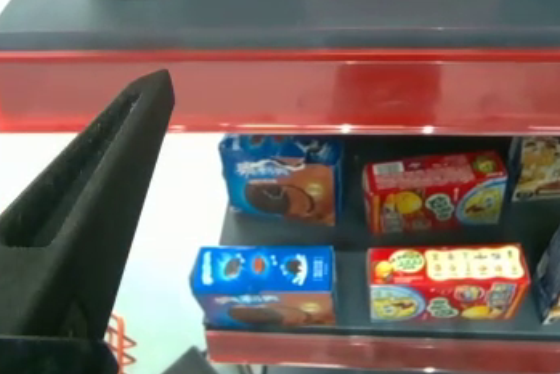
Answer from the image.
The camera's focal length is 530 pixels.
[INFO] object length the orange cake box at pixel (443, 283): 5.9 inches
